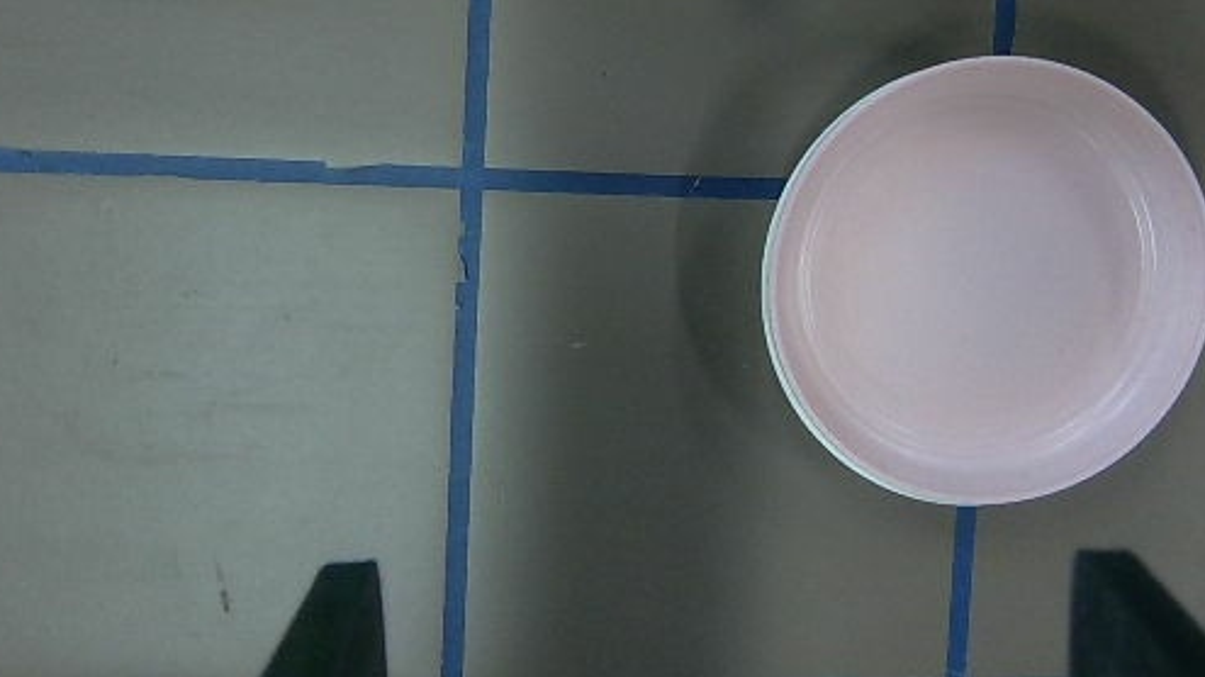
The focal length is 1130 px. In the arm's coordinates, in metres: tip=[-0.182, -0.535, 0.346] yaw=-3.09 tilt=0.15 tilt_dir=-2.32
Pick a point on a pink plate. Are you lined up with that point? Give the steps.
Pink plate: pixel (991, 269)
Going straight down, the gripper lands at: (583, 296)
Gap right in the picture ≈ 0.190 m
Gap up in the picture ≈ 0.008 m
Picture right, in the arm's axes = (cos(yaw), sin(yaw)) = (cos(-3.09), sin(-3.09)) = (-0.999, -0.052)
Picture up, in the arm's axes = (-sin(yaw), cos(yaw)) = (0.052, -0.999)
Move = gap right × picture right + gap up × picture up = 0.190 × (-0.999, -0.052) + 0.008 × (0.052, -0.999) = (-0.189, -0.018) m
New position = tip + move = (-0.182, -0.535) + (-0.189, -0.018) = (-0.371, -0.553) m
Length of the move = √((-0.189)² + (-0.018)²) = 0.190 m
Lined up (within 0.02 m)? 0.190 ≥ 0.02, so no
